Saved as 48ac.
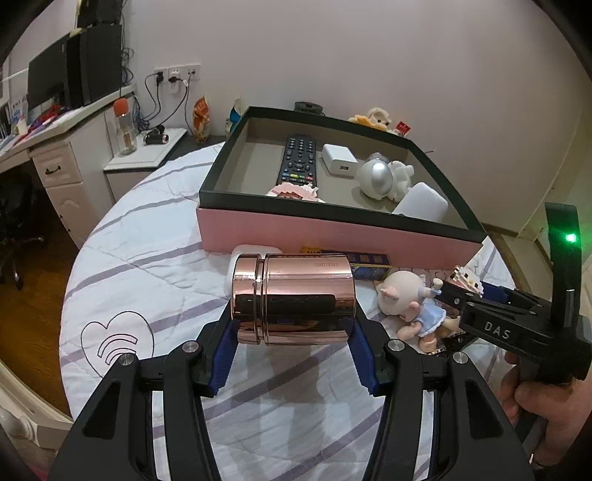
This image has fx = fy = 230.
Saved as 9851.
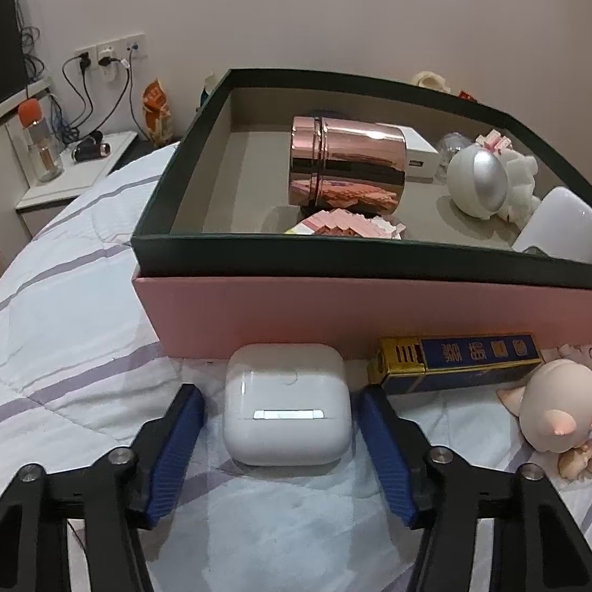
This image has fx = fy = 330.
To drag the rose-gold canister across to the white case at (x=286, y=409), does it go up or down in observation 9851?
down
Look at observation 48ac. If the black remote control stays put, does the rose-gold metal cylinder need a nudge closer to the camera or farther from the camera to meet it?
farther
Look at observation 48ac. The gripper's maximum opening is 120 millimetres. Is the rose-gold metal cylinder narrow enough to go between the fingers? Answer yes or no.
yes
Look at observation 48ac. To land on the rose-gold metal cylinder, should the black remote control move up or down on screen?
down
